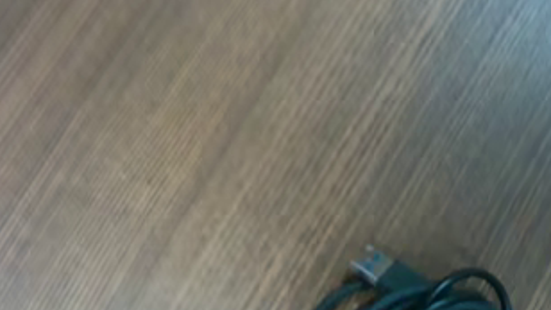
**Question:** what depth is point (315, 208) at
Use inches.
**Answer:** 9.0

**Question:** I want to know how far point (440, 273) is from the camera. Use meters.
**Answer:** 0.216

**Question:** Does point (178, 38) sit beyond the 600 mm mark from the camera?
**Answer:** No

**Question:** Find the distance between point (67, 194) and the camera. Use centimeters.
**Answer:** 24.2

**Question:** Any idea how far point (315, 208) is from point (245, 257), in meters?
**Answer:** 0.033

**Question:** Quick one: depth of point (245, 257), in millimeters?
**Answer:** 227

